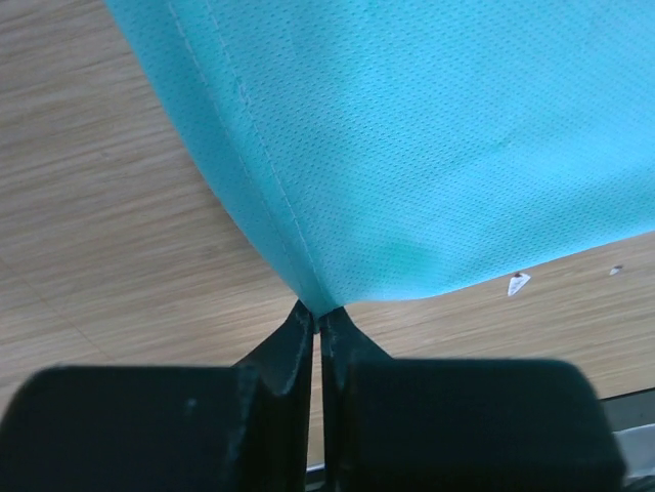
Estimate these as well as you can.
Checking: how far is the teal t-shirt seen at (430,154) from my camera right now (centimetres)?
The teal t-shirt seen at (430,154) sits about 10.9 cm away.
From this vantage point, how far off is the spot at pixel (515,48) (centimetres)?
9.2 cm, roughly.
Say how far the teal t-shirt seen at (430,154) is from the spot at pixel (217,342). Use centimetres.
I get 11.8 cm.
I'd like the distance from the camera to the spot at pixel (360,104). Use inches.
Roughly 3.8 in from the viewpoint.
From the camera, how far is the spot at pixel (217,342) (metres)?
Estimated at 0.172 m.
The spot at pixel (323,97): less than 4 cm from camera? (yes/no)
No.
